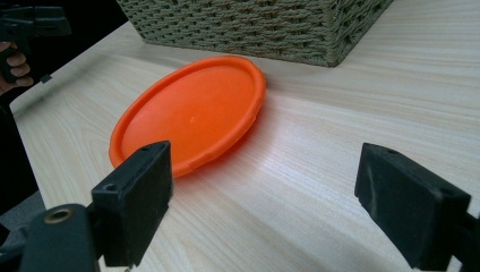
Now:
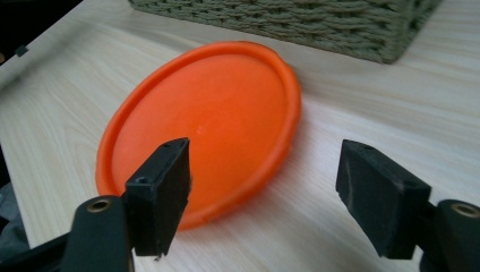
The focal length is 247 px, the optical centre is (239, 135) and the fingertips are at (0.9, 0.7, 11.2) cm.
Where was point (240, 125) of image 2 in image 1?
[222, 113]
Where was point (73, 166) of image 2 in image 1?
[87, 155]
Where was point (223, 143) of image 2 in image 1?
[209, 126]
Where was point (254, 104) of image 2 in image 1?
[233, 98]
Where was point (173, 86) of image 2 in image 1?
[173, 91]
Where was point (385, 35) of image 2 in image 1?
[324, 45]
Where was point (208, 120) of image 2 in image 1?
[199, 112]
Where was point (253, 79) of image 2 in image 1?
[234, 82]
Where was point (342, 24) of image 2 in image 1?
[297, 39]
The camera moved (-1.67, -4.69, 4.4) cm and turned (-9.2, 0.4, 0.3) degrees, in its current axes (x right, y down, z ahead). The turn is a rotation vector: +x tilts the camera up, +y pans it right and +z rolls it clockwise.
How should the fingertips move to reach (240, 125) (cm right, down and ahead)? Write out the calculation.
In image 1: (222, 113)
Lens distortion: small
With the camera's turn undone = (222, 113) rotated by (9.2, -0.4, -0.3) degrees = (220, 72)
Disparity in y = 72 − 125 = -53 px
Pixels from centre = 72 − 135 = -63 px
Depth = (focal length × move down − pixels from centre × move ahead) ÷ disparity = (247 × (-4.69) − (-63) × 4.4) ÷ (-53) = (-1158.43 − (-277.2)) ÷ (-53) = -881.23 ÷ (-53) = 16.6 cm
Right of the camera = (x − centre x) × depth ÷ focal length = (240 − 239) × 16.6 ÷ 247 = 0.1 cm
Down from the camera = (y − centre y) × depth ÷ focal length = (125 − 135) × 16.6 ÷ 247 = -0.7 cm
From the fingertips = (right, down, depth) − fingertips = (0.1, -0.7, 16.6) − (0.9, 0.7, 11.2) = (-0.8, -1.4, 5.4) cm
Would closing now pinch that exact spot? no
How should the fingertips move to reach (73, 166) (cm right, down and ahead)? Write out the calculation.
In image 1: (87, 155)
Lens distortion: small
With the camera's turn undone = (87, 155) rotated by (9.2, -0.4, -0.3) degrees = (85, 116)
Disparity in y = 116 − 166 = -50 px
Pixels from centre = 116 − 135 = -19 px
Depth = (focal length × move down − pixels from centre × move ahead) ÷ disparity = (247 × (-4.69) − (-19) × 4.4) ÷ (-50) = (-1158.43 − (-83.6)) ÷ (-50) = -1074.83 ÷ (-50) = 21.5 cm
Right of the camera ≈ -14.6 cm
Down from the camera ≈ 2.7 cm
From the fingertips = (right, down, depth) − fingertips = (-14.6, 2.7, 21.5) − (0.9, 0.7, 11.2) = (-15.5, 2.0, 10.3) cm
Would closing now pinch that exact spot? no
